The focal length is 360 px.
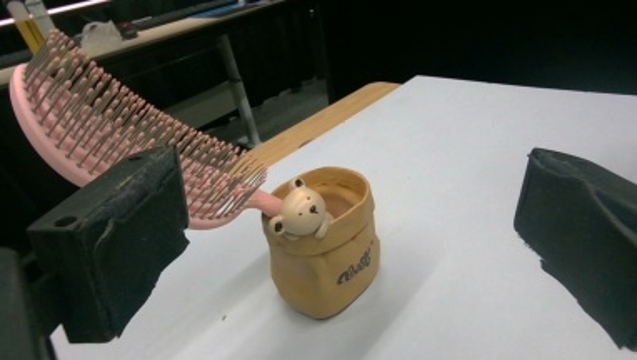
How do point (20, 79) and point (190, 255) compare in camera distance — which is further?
point (190, 255)

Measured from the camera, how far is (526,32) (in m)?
0.902

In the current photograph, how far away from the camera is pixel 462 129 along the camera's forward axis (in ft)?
1.464

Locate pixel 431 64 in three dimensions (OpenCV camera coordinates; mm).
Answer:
(388, -400, 1235)

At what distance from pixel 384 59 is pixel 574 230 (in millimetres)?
1453

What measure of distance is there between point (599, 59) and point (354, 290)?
860 millimetres

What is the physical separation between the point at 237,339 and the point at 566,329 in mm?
213

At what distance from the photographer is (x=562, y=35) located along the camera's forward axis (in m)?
0.826

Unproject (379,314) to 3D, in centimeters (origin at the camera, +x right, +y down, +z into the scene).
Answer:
(4.2, 9.3, 25.1)

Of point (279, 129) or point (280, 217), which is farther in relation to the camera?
point (279, 129)

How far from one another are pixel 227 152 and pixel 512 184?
0.900 feet

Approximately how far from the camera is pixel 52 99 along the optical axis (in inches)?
5.72

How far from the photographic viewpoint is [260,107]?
246.9cm

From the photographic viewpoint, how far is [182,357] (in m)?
0.251

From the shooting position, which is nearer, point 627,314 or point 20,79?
point 627,314

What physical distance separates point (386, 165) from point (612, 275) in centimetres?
34.6

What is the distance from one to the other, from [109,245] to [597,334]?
10.39 inches

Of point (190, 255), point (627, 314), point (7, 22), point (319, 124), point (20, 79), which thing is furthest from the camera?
point (7, 22)

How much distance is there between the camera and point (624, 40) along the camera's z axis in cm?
72.6

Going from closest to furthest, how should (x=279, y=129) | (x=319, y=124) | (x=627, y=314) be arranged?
1. (x=627, y=314)
2. (x=319, y=124)
3. (x=279, y=129)

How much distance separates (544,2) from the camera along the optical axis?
834 millimetres

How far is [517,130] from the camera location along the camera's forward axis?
0.420 m

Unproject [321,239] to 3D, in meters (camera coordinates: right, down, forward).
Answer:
(0.002, 0.036, 0.219)
